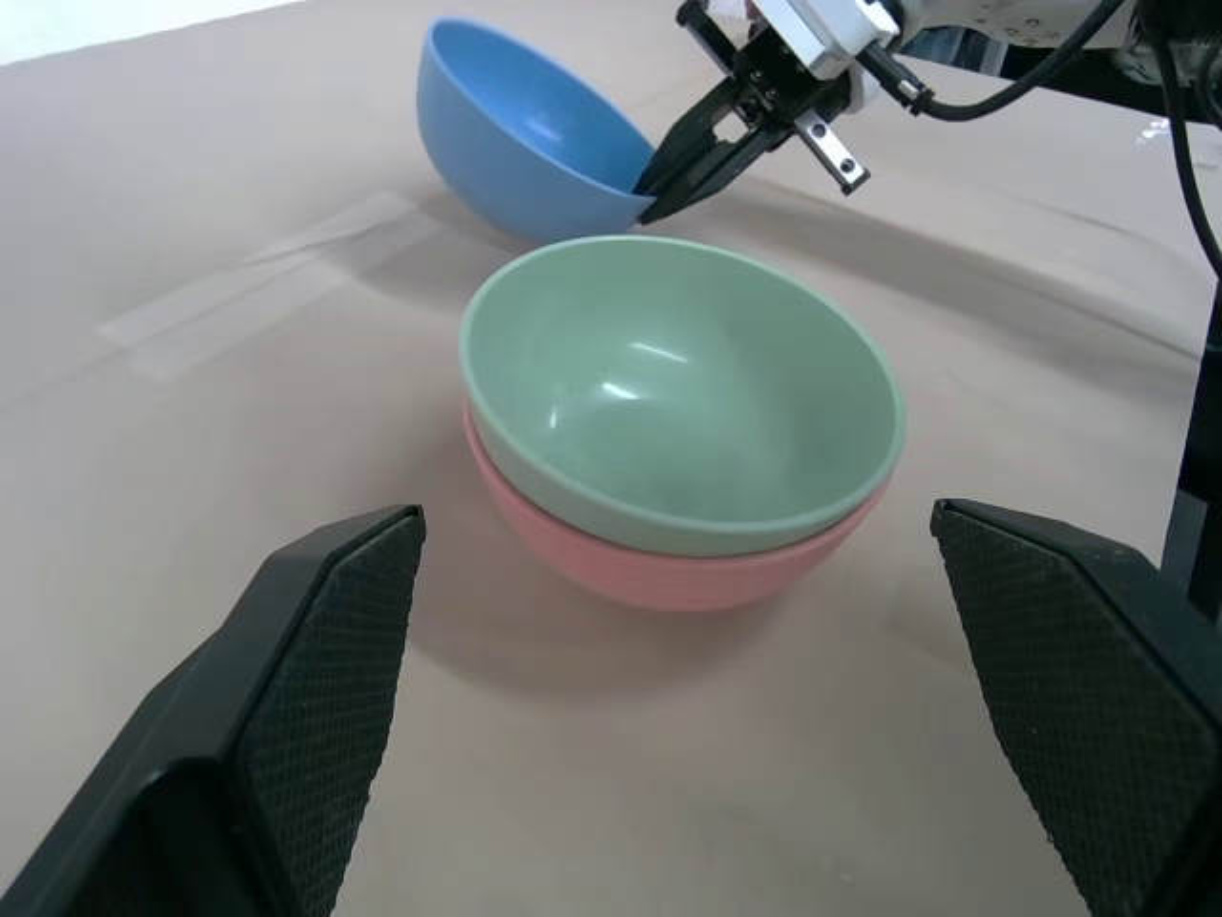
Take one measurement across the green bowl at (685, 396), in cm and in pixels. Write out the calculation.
Physical size: about 12.9 cm
Opposite edges: (470, 396), (900, 396)
Size in pixels = 900 - 470 = 430 px
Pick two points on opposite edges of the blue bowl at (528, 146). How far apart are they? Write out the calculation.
Physical size: about 11.6 cm
Opposite edges: (421, 66), (632, 224)
Size in pixels = sqrt((632 - 421)^2 + (224 - 66)^2) = 264 px
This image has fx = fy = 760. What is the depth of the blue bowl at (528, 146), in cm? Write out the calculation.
Distance from the camera = focal length * physical size / size in pixels = 760 * 11.6 / 264 = 33.4 cm
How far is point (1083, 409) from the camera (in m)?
0.33
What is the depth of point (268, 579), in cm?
7.4
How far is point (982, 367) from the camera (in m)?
0.35
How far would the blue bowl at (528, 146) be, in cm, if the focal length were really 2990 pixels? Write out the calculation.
Distance from the camera = focal length * physical size / size in pixels = 2990 * 11.6 / 264 = 131.4 cm
